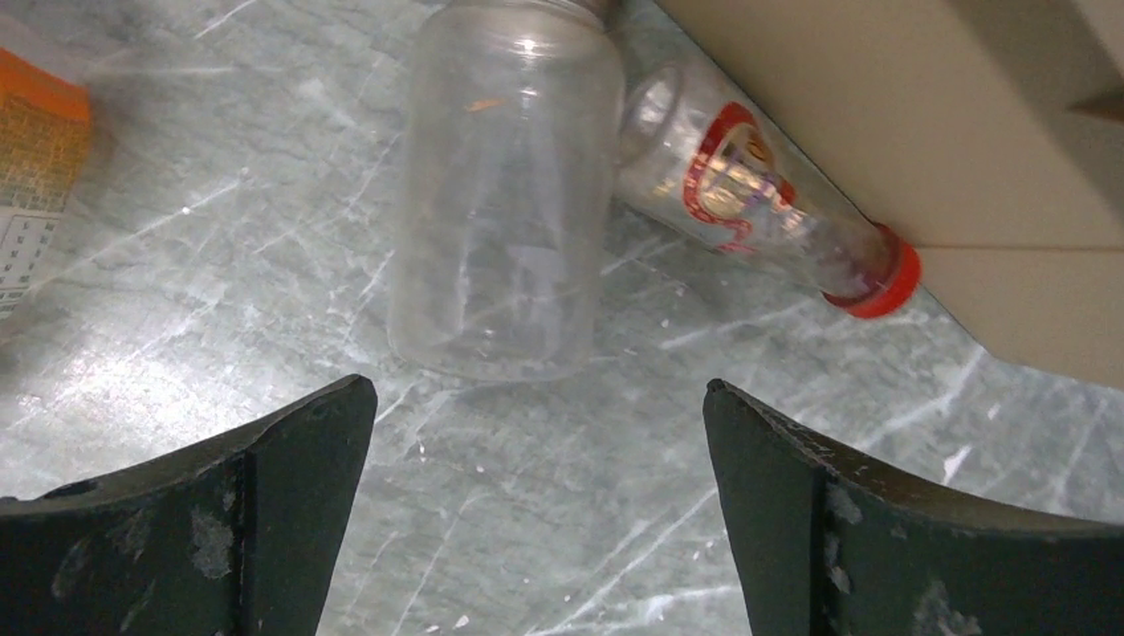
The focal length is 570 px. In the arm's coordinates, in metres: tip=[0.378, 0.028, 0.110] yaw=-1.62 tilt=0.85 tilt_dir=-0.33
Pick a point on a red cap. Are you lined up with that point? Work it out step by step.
Red cap: at (895, 280)
Going straight down, the gripper lands at: (478, 344)
Error right in the image ≈ 0.173 m
Error up in the image ≈ 0.030 m
Image right, in the arm's axes = (cos(yaw), sin(yaw)) = (cos(-1.62), sin(-1.62)) = (-0.049, -0.999)
Image up, in the arm's axes = (-sin(yaw), cos(yaw)) = (0.999, -0.049)
Move = error right × image right + error up × image up = 0.173 × (-0.049, -0.999) + 0.030 × (0.999, -0.049) = (0.021, -0.174) m
Goal = tip + move = (0.378, 0.028) + (0.021, -0.174) = (0.399, -0.146) m
Length of the move = √(0.021² + (-0.174)²) = 0.175 m
Lined up (within 0.02 m)? 0.175 ≥ 0.02, so no
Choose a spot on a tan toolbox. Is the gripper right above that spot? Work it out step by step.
Tan toolbox: at (956, 133)
Going straight down, the gripper lands at: (478, 344)
Error right in the image ≈ 0.138 m
Error up in the image ≈ 0.077 m
Image right, in the arm's axes = (cos(yaw), sin(yaw)) = (cos(-1.62), sin(-1.62)) = (-0.049, -0.999)
Image up, in the arm's axes = (-sin(yaw), cos(yaw)) = (0.999, -0.049)
Move = error right × image right + error up × image up = 0.138 × (-0.049, -0.999) + 0.077 × (0.999, -0.049) = (0.070, -0.142) m
Goal = tip + move = (0.378, 0.028) + (0.070, -0.142) = (0.448, -0.114) m
Length of the move = √(0.070² + (-0.142)²) = 0.158 m
Lined up (within 0.02 m)? 0.158 ≥ 0.02, so no
